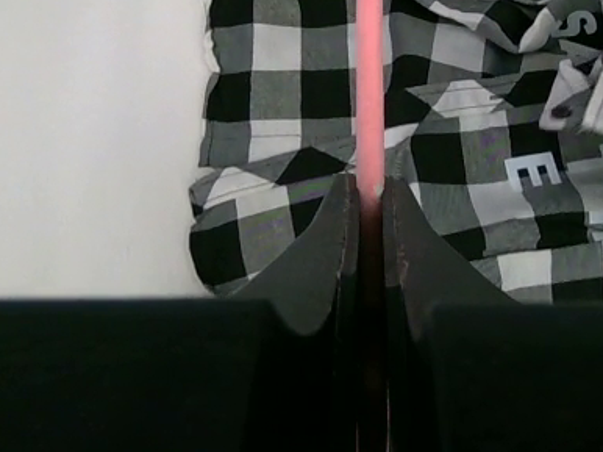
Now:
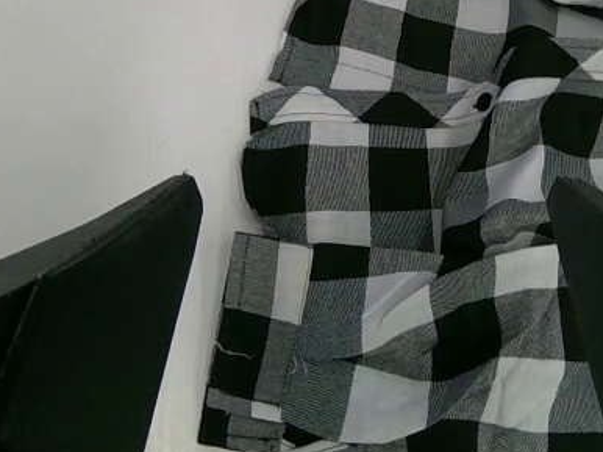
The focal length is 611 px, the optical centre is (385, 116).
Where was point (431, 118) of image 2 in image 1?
[340, 163]
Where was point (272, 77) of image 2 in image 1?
[201, 163]
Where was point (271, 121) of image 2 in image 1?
[204, 205]
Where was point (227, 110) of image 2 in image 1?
[172, 202]
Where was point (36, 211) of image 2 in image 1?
hidden
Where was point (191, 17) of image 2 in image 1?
[126, 128]
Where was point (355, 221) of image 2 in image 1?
hidden
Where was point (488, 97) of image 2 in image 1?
hidden
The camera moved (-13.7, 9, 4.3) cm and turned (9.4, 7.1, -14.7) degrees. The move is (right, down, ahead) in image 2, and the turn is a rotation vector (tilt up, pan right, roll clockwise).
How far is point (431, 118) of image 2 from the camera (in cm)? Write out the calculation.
Match in image 1: (340, 163)
Lens distortion: small
Corrected for the turn = (340, 163) rotated by (-9.4, -7.1, 14.7) degrees = (237, 243)
Disparity in x = 237 - 431 = -194 px
Pixels from centre = 237 - 385 = -148 px
Depth = (focal length * move right - pixels from centre * move ahead) / disparity = (611 * (-13.7) - (-148) * 4.3) / (-194) = (-8370.7 - (-636.4)) / (-194) = -7734.3 / (-194) = 39.9 cm
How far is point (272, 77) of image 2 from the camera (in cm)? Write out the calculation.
Match in image 1: (201, 163)
Lens distortion: small
Corrected for the turn = (201, 163) rotated by (-9.4, -7.1, 14.7) degrees = (91, 207)
Disparity in x = 91 - 272 = -181 px
Pixels from centre = 91 - 385 = -294 px
Depth = (focal length * move right - pixels from centre * move ahead) / disparity = (611 * (-13.7) - (-294) * 4.3) / (-181) = (-8370.7 - (-1264.2)) / (-181) = -7106.5 / (-181) = 39.3 cm
